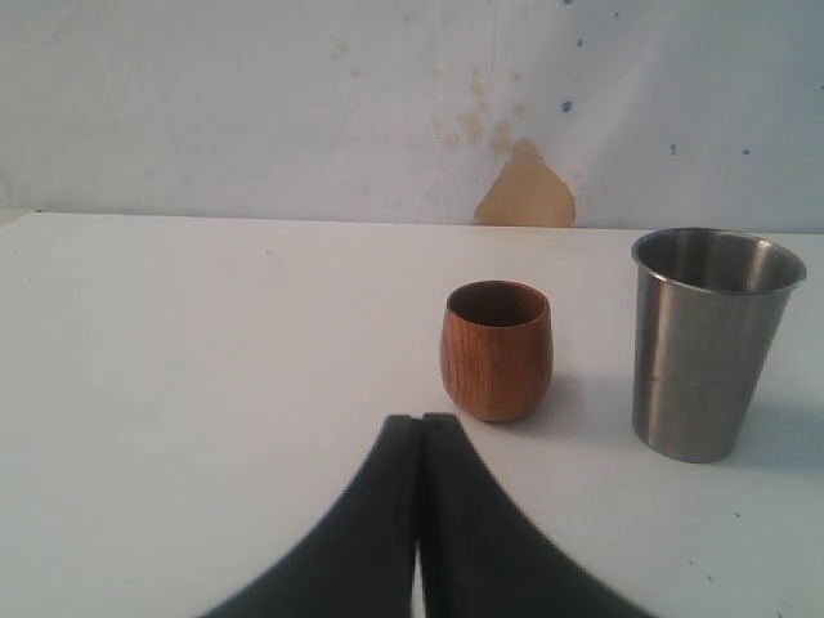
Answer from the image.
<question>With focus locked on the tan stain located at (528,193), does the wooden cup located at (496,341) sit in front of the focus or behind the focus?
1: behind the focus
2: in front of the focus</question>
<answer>2</answer>
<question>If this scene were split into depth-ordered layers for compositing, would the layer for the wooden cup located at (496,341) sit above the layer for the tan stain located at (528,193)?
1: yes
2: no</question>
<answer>1</answer>
